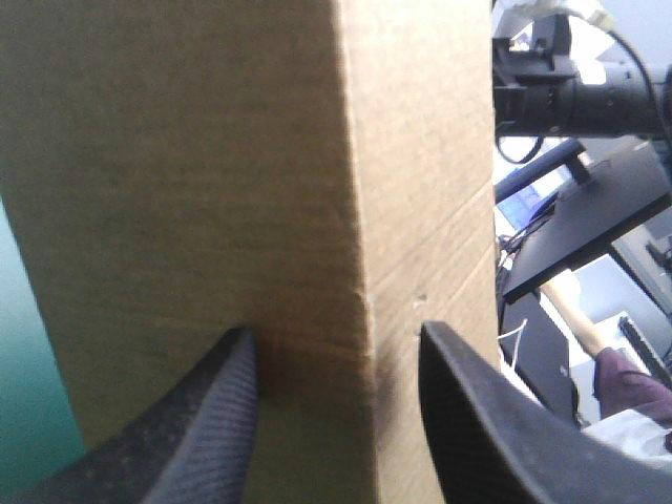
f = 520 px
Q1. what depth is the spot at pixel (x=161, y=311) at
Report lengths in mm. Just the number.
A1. 127

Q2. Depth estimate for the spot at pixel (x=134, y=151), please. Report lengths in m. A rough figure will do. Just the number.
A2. 0.12

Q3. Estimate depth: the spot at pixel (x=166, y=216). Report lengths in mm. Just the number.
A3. 118

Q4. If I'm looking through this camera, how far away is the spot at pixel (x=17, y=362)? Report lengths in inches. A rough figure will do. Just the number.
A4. 14

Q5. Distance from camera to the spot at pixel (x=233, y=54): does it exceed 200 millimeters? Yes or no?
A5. no

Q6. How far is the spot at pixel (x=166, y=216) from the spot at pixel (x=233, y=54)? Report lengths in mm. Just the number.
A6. 40

